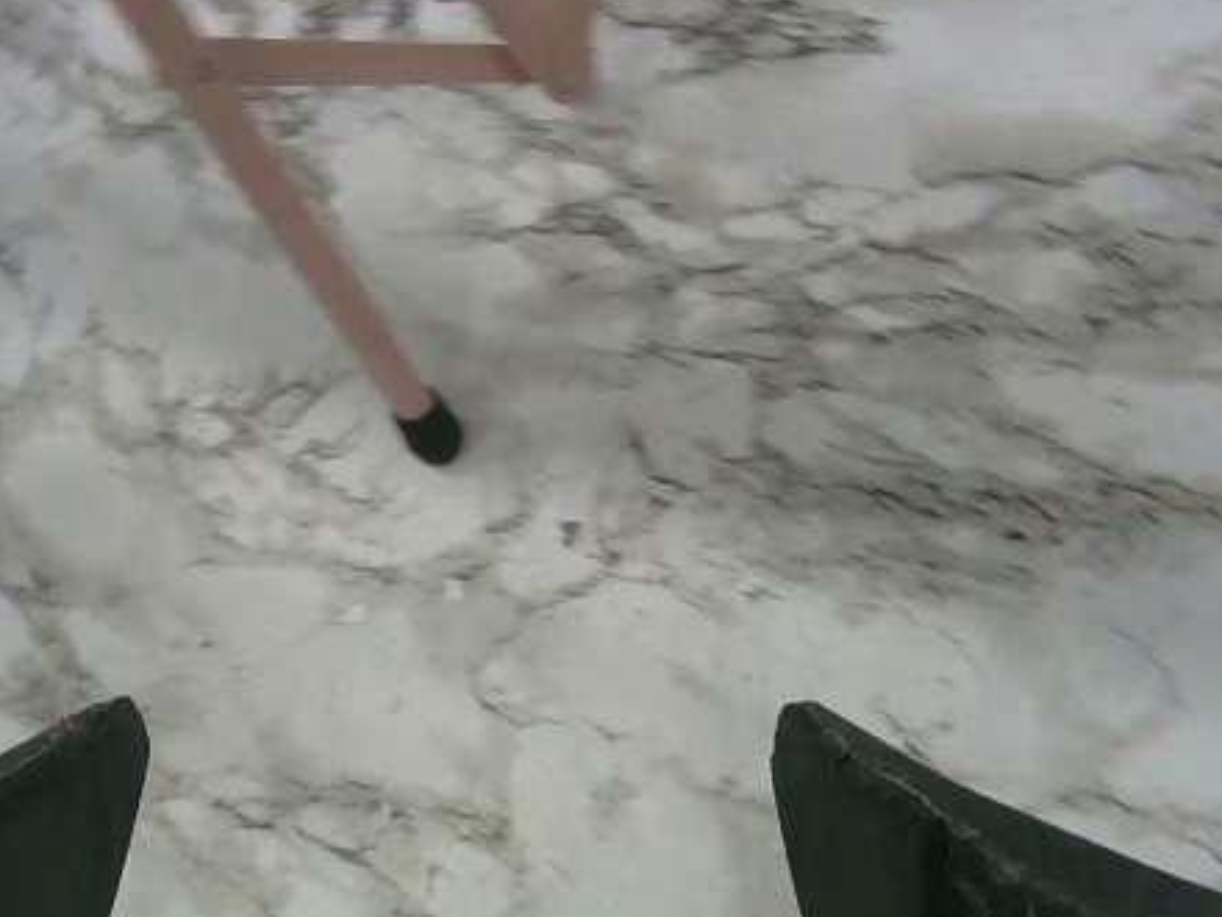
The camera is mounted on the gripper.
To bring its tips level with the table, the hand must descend 7.0 in.
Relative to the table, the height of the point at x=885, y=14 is 0.0 in.
